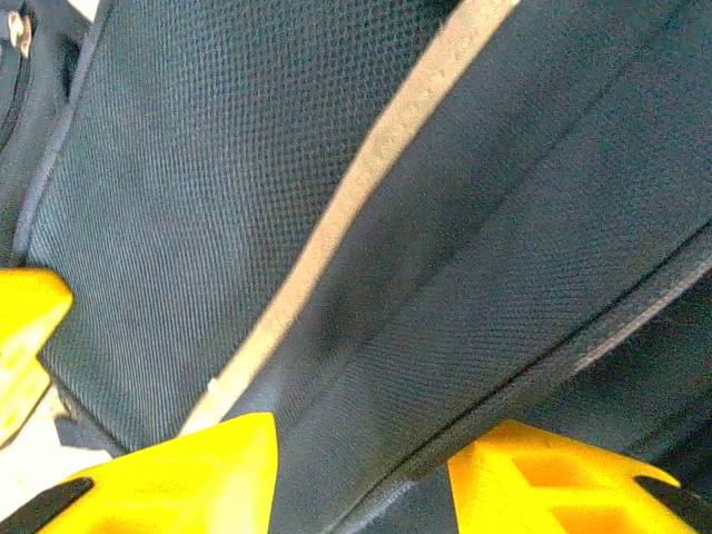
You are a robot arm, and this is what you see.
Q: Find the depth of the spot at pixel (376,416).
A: 3.9 in.
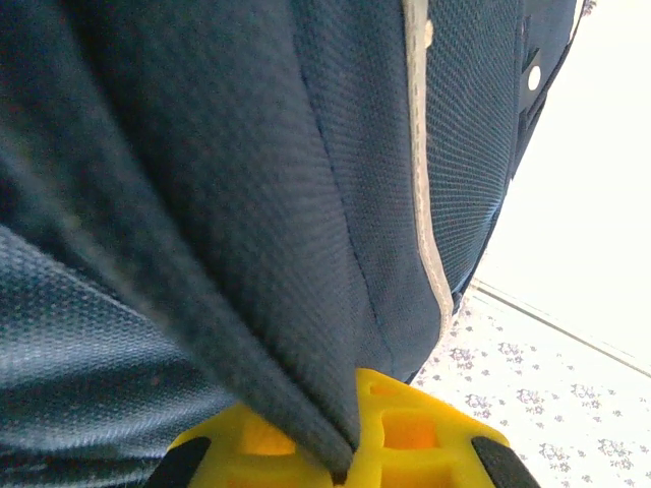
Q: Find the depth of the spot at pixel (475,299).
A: 31.0 in.
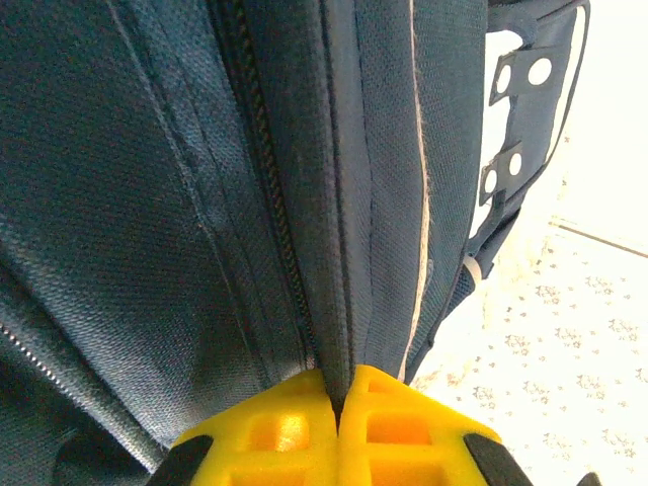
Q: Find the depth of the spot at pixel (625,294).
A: 27.5 in.
